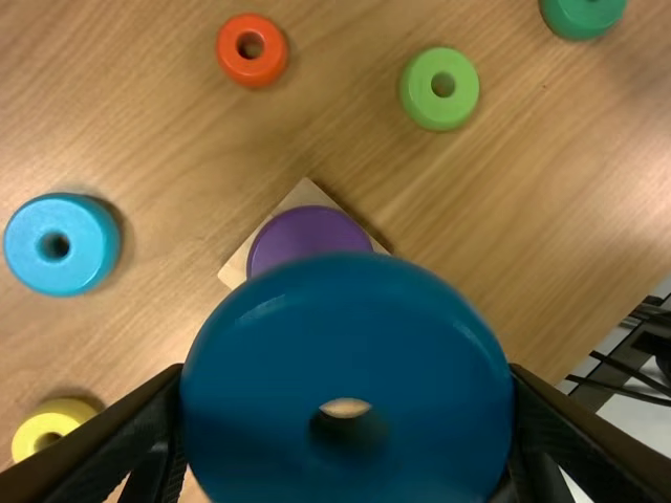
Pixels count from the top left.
the spot at x=610, y=193 or the spot at x=80, y=257 in front = the spot at x=80, y=257
camera-nearest of the spot at x=567, y=112 and the spot at x=51, y=112 = the spot at x=51, y=112
the spot at x=76, y=388 observed depth = 26.3 cm
estimated depth of the spot at x=389, y=107 = 28.2 cm
the spot at x=59, y=156 depth from viewpoint = 25.5 cm
the spot at x=389, y=107 ↔ the spot at x=59, y=156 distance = 21.6 cm
